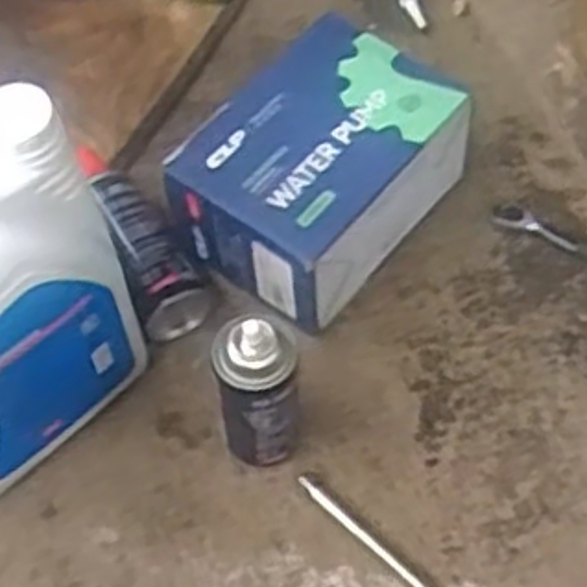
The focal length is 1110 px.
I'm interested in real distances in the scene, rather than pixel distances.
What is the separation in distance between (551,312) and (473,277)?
70 millimetres

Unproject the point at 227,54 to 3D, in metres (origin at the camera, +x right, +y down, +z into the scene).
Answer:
(-0.064, -0.234, 1.084)

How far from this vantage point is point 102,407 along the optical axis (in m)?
0.891

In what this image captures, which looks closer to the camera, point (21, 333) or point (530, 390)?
point (21, 333)

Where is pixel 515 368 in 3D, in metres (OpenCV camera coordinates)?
(0.179, 0.060, 0.902)

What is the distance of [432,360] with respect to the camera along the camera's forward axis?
0.907 meters

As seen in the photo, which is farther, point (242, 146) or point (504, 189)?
point (504, 189)

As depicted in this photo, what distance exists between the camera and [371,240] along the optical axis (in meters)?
0.894

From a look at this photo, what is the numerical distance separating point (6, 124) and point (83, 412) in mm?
267

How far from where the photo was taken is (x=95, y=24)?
1082 millimetres

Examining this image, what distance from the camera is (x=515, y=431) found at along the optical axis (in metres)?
0.874

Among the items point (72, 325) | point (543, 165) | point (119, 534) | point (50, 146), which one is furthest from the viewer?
point (543, 165)

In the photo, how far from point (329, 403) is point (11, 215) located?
315 millimetres

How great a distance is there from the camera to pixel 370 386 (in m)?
0.898

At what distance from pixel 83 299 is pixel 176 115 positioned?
12.72 inches

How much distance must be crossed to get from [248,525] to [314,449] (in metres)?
0.078

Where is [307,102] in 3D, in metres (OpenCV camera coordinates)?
(0.011, -0.155, 0.901)

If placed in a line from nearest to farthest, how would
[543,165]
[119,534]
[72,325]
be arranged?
1. [72,325]
2. [119,534]
3. [543,165]

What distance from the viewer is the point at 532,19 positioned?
1.040m

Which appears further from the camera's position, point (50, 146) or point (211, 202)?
point (211, 202)

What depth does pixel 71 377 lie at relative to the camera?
81.8cm

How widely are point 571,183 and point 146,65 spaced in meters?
0.417

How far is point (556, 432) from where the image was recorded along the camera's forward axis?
0.870 meters
